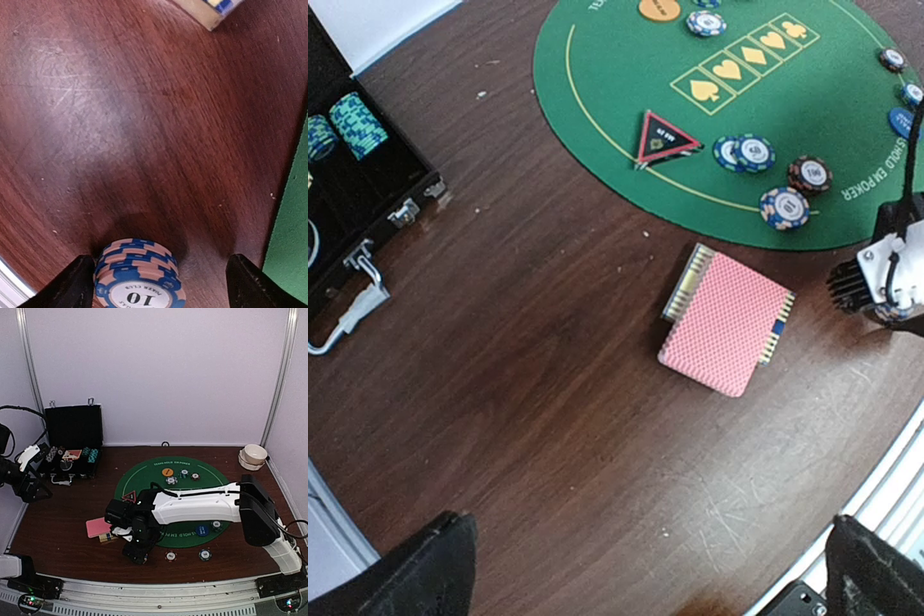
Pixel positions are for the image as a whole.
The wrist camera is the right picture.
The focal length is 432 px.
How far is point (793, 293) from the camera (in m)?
0.336
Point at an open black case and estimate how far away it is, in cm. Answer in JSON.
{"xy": [355, 208], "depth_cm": 33.9}
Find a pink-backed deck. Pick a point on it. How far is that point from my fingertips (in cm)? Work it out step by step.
Where the fingertips would meet: pixel (647, 544), depth ≈ 9.3 cm
Pink-backed deck: pixel (725, 322), depth ≈ 31.2 cm
Ahead = object depth − fingertip depth = 31.2 − 9.3 = 21.9 cm
Right of the fingertips ≈ 6.0 cm
Down from the fingertips ≈ -5.2 cm
Distance = √(ahead² + right² + down²) = √(21.9² + 6.0² + (-5.2)²) = 23.3 cm
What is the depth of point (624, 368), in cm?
33.7
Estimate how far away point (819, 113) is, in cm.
40.2
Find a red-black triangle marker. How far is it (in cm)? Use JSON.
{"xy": [664, 133], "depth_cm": 37.1}
